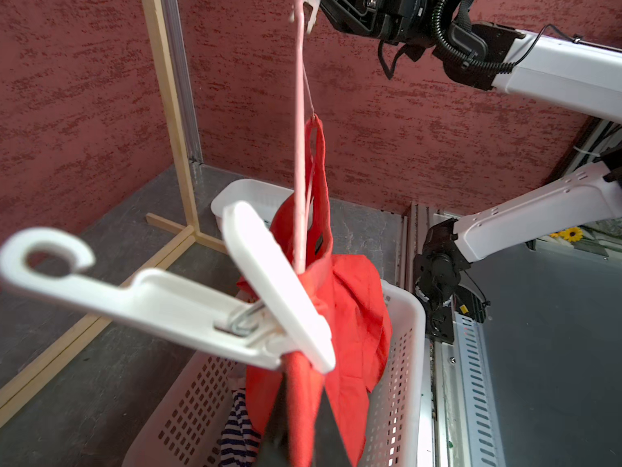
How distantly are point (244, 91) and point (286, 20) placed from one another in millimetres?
210

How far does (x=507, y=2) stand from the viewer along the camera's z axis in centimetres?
53.0

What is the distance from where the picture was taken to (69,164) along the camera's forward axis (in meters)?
0.557

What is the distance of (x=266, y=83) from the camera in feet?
2.447

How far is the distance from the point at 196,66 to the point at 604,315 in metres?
1.128

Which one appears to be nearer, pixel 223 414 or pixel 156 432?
pixel 156 432

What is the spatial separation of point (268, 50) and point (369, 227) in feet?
1.646

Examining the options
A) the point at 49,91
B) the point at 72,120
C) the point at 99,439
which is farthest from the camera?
the point at 72,120

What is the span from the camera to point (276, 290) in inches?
2.21

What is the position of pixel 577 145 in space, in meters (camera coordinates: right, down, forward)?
(0.585, -0.181, 0.624)

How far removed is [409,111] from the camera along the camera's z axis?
2.254ft

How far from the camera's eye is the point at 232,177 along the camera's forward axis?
83.5 cm

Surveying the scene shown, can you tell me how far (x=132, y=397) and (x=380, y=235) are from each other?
0.579m

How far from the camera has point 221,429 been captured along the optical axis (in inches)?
14.54

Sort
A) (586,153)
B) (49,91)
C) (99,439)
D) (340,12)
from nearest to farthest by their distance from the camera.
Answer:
(340,12), (99,439), (49,91), (586,153)

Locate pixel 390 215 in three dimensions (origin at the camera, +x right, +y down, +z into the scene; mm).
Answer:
(219, -47, 778)

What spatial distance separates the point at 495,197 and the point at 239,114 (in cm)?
75.4

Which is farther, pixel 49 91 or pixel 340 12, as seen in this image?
pixel 49 91

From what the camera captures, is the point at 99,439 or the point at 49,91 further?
the point at 49,91

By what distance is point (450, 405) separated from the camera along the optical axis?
17.02 inches

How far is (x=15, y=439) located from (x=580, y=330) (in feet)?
3.035

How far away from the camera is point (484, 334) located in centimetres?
53.2

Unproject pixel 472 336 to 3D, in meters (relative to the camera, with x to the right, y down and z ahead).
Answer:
(0.296, 0.177, 0.524)
